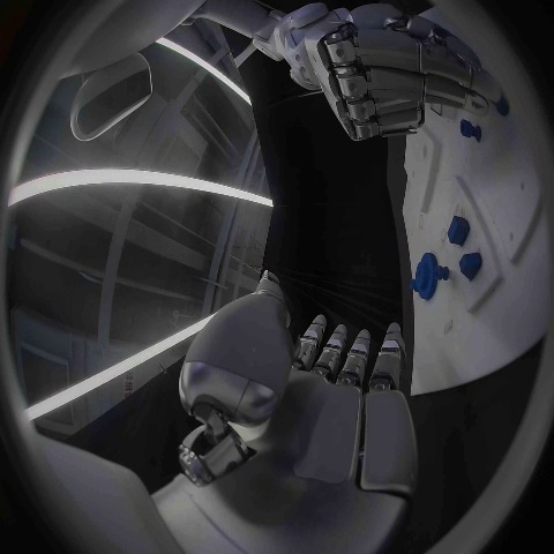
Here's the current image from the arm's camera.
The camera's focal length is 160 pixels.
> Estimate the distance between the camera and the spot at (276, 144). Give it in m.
1.264 metres
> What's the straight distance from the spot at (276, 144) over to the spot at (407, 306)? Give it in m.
1.484 metres
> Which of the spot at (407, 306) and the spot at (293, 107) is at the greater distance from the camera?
The spot at (293, 107)
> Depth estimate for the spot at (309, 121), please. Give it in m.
1.007 metres
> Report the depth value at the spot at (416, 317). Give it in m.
0.200 metres
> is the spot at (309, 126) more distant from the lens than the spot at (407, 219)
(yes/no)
Yes
